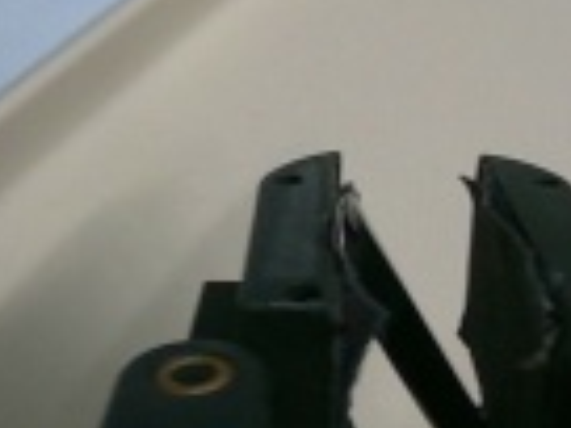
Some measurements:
Question: Tell me how far into the scene the surface at 220,266 sits, measured from the camera.
1. 612 mm 2. 376 mm 3. 231 mm 4. 142 mm
Answer: 4. 142 mm

Question: From the camera, how far is the surface at 144,379?
1. 676 mm 2. 318 mm 3. 70 mm 4. 150 mm
Answer: 3. 70 mm

Question: Checking: how far is the surface at 241,371 from my camera right now?
1. 71 mm 2. 140 mm 3. 51 mm 4. 100 mm
Answer: 1. 71 mm

Question: How much distance separates the camera from the surface at 136,23?
1. 32 mm 2. 69 mm 3. 150 mm
Answer: 3. 150 mm

Question: The surface at 459,140 — depth?
1. 180 mm 2. 394 mm 3. 865 mm
Answer: 1. 180 mm

Question: what depth is the surface at 417,425 at
1. 64 mm 2. 214 mm 3. 96 mm 4. 143 mm
Answer: 4. 143 mm

Question: How far away from the viewer does the surface at 207,270 sit?
1. 292 mm 2. 203 mm 3. 141 mm
Answer: 3. 141 mm

Question: What's the distance between the surface at 241,371 and the surface at 459,140?
1. 28 mm 2. 118 mm 3. 13 mm 4. 57 mm
Answer: 2. 118 mm

